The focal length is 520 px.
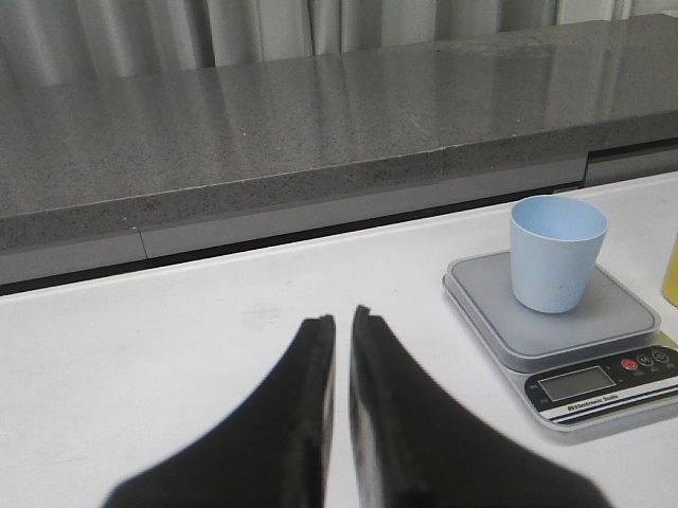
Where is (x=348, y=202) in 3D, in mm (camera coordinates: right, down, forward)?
(10, -35, 651)

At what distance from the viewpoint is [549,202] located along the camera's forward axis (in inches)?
17.98

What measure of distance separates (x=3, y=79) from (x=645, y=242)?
1.18 metres

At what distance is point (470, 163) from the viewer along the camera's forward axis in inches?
25.96

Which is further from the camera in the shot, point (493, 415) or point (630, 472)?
point (493, 415)

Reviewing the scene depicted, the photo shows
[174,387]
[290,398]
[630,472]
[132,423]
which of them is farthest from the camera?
[174,387]

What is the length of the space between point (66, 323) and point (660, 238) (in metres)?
0.66

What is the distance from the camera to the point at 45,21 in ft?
3.33

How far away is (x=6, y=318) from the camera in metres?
0.56

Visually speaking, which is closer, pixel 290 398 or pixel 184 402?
pixel 290 398

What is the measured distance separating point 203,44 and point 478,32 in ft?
2.12

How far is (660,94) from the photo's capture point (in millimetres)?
756

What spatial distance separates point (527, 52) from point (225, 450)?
3.660 feet

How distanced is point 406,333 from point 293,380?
1.389ft

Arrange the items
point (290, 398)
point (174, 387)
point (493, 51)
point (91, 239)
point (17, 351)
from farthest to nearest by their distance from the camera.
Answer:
1. point (493, 51)
2. point (91, 239)
3. point (17, 351)
4. point (174, 387)
5. point (290, 398)

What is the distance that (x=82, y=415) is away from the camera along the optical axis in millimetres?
438

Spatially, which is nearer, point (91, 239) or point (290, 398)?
point (290, 398)

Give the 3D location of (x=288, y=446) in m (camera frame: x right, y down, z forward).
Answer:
(-0.006, 0.027, 0.065)

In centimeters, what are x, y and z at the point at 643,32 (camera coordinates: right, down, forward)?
(64.8, -42.3, 111.6)

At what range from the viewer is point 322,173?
2.023 feet

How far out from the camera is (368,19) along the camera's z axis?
119.2 centimetres

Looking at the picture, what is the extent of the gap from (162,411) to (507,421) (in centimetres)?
27.9

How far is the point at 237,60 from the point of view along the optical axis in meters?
1.15
